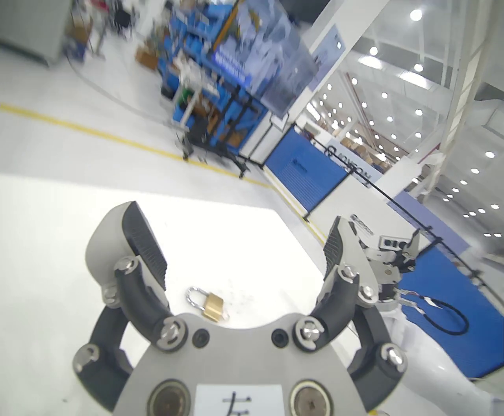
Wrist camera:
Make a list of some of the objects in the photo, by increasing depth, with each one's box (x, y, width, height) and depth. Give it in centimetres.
- brass padlock: [185, 286, 39, 36]; 34.4 cm
- large display screen: [212, 0, 106, 118]; 197.0 cm
- cardboard box: [67, 17, 26, 28]; 238.5 cm
- black wheeled stand: [181, 86, 73, 93]; 249.2 cm
- cardboard box: [192, 102, 16, 16]; 307.6 cm
- blue partition panel: [265, 128, 81, 83]; 353.6 cm
- blue storage rack: [158, 4, 109, 152]; 374.5 cm
- cardboard box: [179, 0, 17, 11]; 388.9 cm
- cardboard box: [135, 46, 23, 25]; 493.8 cm

